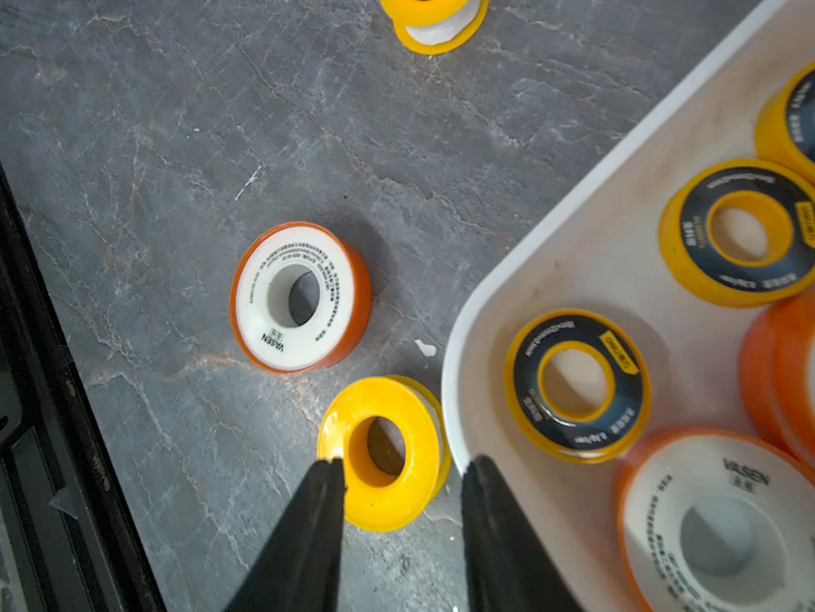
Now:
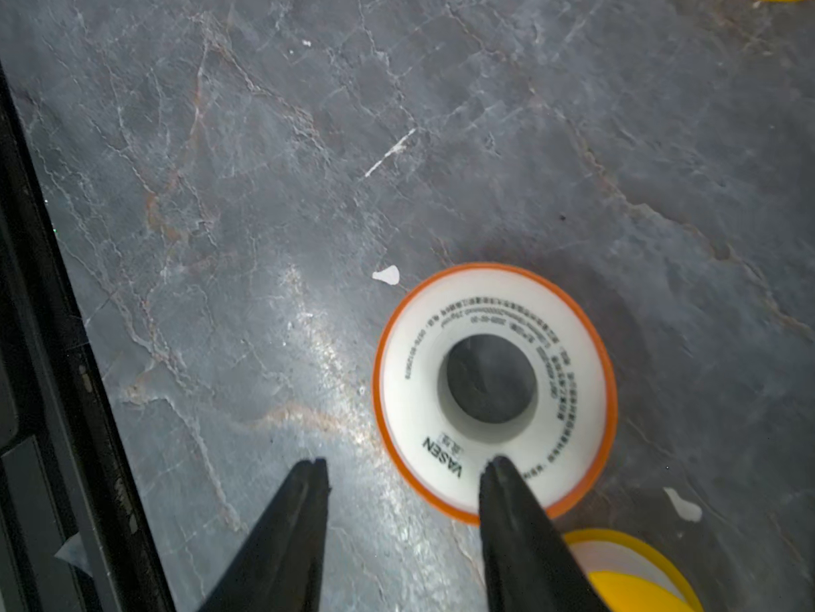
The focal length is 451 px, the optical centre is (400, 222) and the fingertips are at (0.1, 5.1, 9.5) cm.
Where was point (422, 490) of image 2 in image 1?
[263, 366]
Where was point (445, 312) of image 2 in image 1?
[269, 258]
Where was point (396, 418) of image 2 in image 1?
[246, 328]
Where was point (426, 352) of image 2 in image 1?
[260, 284]
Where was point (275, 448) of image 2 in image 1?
[191, 386]
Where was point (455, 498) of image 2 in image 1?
[281, 364]
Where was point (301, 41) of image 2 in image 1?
[193, 129]
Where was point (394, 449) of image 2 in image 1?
[245, 346]
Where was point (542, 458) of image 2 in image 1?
[324, 326]
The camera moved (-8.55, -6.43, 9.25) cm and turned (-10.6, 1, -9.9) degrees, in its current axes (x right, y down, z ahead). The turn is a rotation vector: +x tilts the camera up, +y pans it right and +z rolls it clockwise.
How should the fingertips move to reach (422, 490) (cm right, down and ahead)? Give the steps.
Same point in image 1: (263, 366)
Lens distortion: small
Corrected for the turn = (263, 366) rotated by (10.6, -1, 9.9) degrees = (244, 254)
Parallax in y = 254 - 490 = -236 px
Pixels from centre = 254 - 222 = 32 px
Depth = (focal length · move down - pixels from centre · move ahead) / parallax = (451 · (-6.43) - 32 · 9.25) / (-236) = (-2899.93 - 296) / (-236) = -3195.93 / (-236) = 13.5 cm
Right of the camera ≈ 0.6 cm
Down from the camera ≈ 7.4 cm
From the fingertips = (right, down, depth) - fingertips = (0.6, 7.4, 13.5) - (0.1, 5.1, 9.5) = (0.5, 2.3, 4.0) cm
Between the fingers? no
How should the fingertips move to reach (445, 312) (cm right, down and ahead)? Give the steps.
Same point in image 1: (269, 258)
Lens distortion: small
Corrected for the turn = (269, 258) rotated by (10.6, -1, 9.9) degrees = (262, 151)
Parallax in x = 262 - 445 = -183 px
Pixels from centre = 262 - 400 = -138 px
Depth = (focal length · move right - pixels from centre · move ahead) / parallax = (451 · (-8.55) - (-138) · 9.25) / (-183) = (-3856.05 - (-1276.5)) / (-183) = -2579.55 / (-183) = 14.1 cm
Right of the camera ≈ 1.4 cm
Down from the camera ≈ 2.6 cm
From the fingertips = (right, down, depth) - fingertips = (1.4, 2.6, 14.1) - (0.1, 5.1, 9.5) = (1.3, -2.5, 4.6) cm
Between the fingers? no
